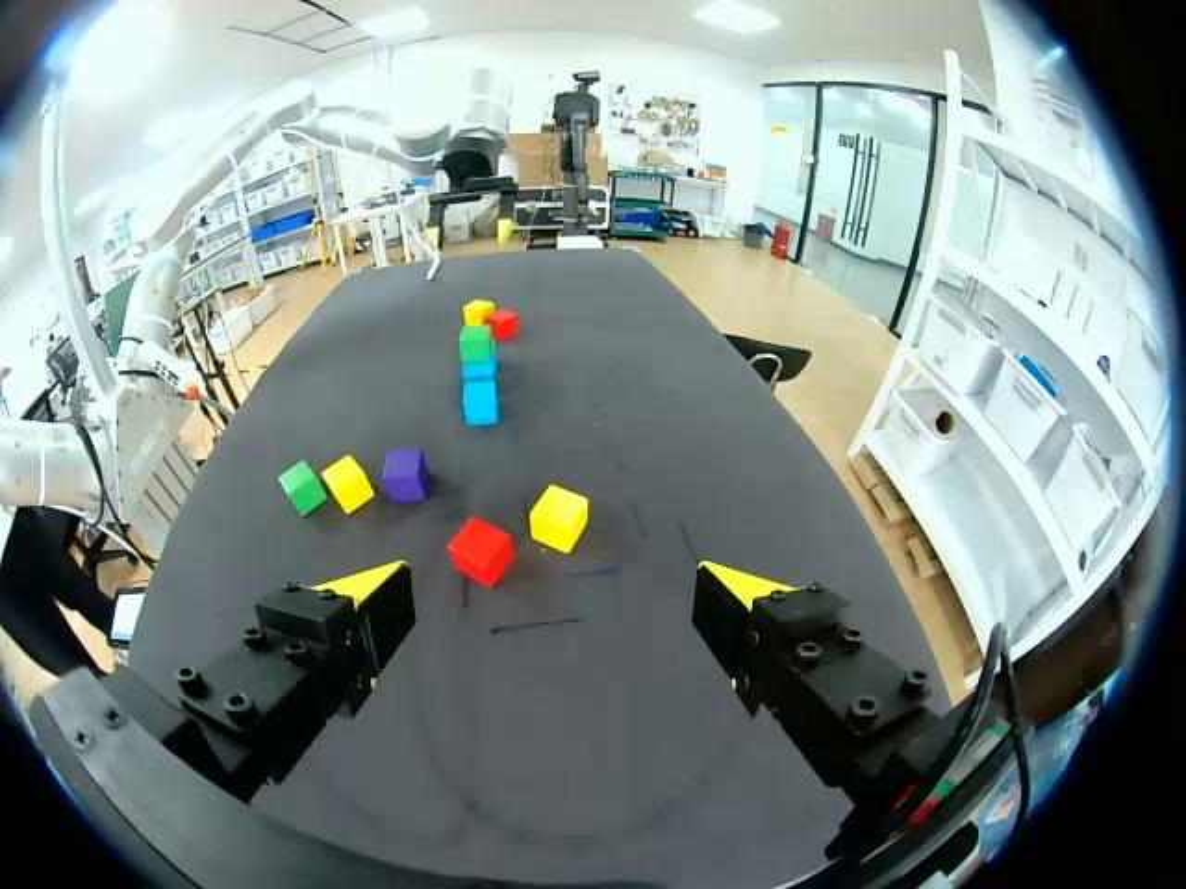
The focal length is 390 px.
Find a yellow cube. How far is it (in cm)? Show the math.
Position in the image: (558, 519)
Edges: (545, 546), (572, 491)
Apparent span = √((572 − 545)² + (546 − 491)²) = 61 px
Real span ≈ 4.3 cm
Distance = focal length × real span ÷ apparent span = 390 × 4.3 ÷ 61 = 27.5 cm
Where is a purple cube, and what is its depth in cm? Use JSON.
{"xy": [404, 473], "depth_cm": 28.0}
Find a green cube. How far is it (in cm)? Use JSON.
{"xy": [301, 488], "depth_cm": 26.6}
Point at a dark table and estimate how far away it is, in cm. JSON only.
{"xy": [705, 426], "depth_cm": 36.8}
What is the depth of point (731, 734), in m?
0.163
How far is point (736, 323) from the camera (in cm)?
234.1
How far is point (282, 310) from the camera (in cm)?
276.4
